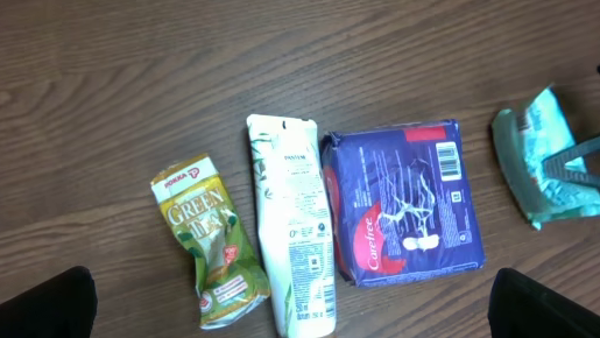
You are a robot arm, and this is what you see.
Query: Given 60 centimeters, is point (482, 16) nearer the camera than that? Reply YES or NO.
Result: YES
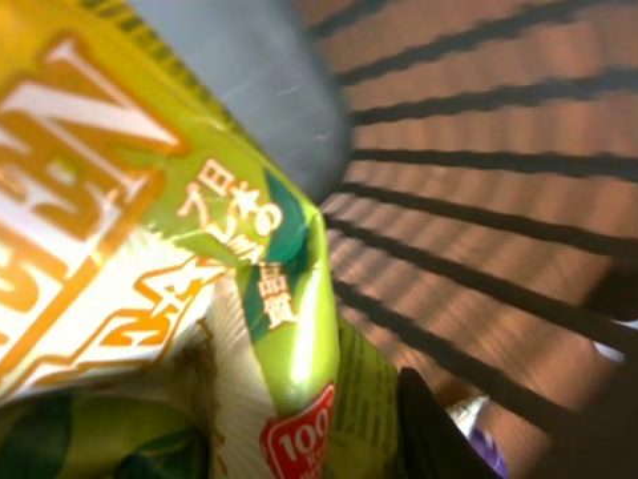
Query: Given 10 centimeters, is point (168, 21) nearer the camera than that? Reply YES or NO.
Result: NO
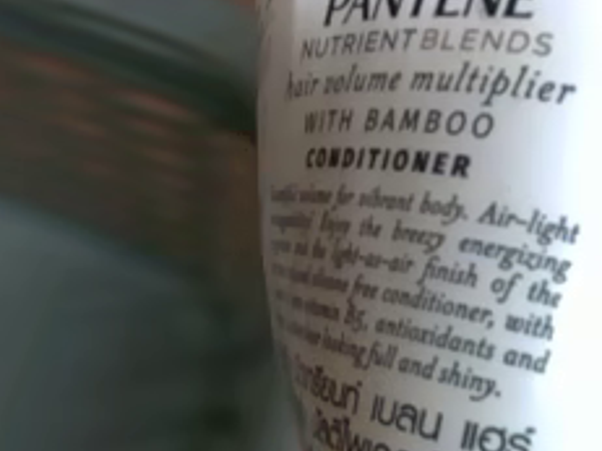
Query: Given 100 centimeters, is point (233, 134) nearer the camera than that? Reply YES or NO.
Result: YES
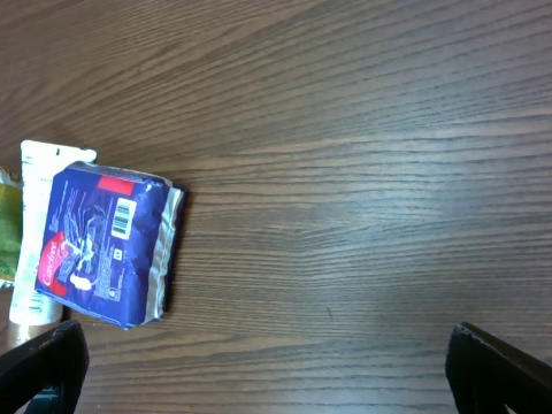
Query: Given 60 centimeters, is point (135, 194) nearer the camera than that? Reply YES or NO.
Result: YES
